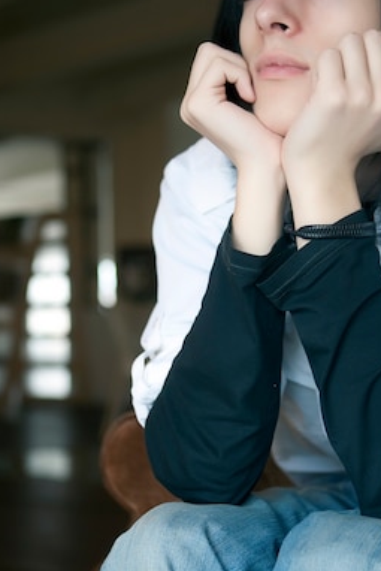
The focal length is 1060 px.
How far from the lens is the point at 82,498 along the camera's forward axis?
4317 mm

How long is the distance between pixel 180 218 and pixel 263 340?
0.98 feet

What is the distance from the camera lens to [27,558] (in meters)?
3.25

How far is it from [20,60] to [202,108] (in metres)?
9.34

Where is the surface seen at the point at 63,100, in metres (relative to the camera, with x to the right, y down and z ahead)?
(-1.39, -2.02, 11.62)

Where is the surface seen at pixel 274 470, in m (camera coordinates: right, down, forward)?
(0.13, 0.29, 1.64)

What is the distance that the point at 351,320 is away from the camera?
1.04 metres

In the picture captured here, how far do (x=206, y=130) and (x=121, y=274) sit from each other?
20.3 ft

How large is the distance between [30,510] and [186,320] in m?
2.93

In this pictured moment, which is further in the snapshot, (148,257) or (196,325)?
(148,257)

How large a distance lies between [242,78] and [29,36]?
9.24 meters

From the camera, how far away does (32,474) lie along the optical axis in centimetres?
503

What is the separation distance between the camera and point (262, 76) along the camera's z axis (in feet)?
4.12

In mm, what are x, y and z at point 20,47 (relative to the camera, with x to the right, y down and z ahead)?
(-1637, -2290, 10219)

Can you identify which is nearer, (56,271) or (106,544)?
(106,544)

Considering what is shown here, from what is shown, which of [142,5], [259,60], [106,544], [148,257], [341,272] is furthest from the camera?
[142,5]

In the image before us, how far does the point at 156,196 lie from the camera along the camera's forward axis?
11.4 m

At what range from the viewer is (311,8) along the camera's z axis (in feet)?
4.03

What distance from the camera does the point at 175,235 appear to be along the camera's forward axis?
1.39m

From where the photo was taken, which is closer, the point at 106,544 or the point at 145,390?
the point at 145,390

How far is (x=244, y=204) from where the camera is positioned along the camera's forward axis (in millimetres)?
1160

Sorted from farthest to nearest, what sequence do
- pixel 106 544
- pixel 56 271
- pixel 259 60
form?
pixel 56 271, pixel 106 544, pixel 259 60

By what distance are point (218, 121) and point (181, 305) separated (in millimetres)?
242
